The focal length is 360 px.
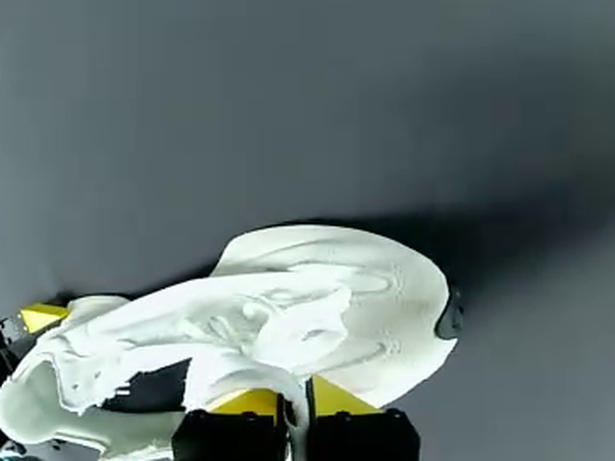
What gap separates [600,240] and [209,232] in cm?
23.1

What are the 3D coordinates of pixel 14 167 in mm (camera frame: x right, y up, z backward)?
(-250, 57, -226)

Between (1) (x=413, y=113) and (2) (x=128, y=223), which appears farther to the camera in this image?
(2) (x=128, y=223)

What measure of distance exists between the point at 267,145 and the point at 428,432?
0.216m

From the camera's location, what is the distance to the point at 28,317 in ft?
0.686

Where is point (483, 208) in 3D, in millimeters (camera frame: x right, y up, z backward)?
(90, 12, -168)

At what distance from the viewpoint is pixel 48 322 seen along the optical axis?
21.3 cm

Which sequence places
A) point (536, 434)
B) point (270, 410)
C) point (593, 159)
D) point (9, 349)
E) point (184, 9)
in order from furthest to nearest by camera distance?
point (9, 349), point (536, 434), point (184, 9), point (593, 159), point (270, 410)

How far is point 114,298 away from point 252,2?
21.4 cm

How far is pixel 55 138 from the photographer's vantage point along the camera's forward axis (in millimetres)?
209

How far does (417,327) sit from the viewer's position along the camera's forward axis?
13.6 centimetres

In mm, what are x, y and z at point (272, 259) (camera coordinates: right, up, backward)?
(-17, -14, -176)

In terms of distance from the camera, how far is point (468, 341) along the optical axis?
18.8 cm

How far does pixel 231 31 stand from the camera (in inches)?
6.61

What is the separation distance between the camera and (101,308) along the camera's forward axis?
22.2 cm

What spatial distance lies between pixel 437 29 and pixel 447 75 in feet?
0.080

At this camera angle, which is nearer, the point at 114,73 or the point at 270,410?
the point at 270,410

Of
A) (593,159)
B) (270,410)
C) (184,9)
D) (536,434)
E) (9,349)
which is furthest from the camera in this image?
(9,349)

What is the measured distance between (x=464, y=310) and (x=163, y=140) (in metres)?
0.198

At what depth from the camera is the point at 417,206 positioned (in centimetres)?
17.5

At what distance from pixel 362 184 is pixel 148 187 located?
0.418ft

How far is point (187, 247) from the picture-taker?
0.682ft
